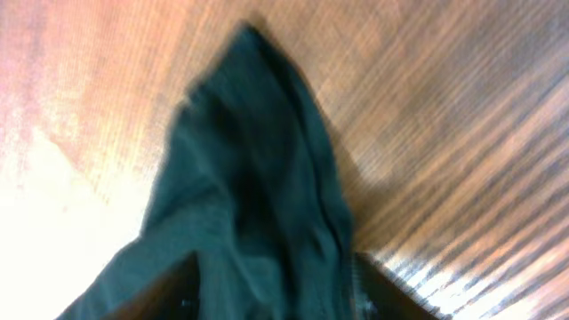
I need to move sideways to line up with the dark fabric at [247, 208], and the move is 0.014 m to the left.
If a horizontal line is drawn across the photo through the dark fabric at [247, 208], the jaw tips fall below it.
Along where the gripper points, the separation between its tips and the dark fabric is 0.028 m.
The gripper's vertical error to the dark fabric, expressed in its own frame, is 0.003 m up.
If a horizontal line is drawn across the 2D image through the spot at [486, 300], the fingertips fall above it.
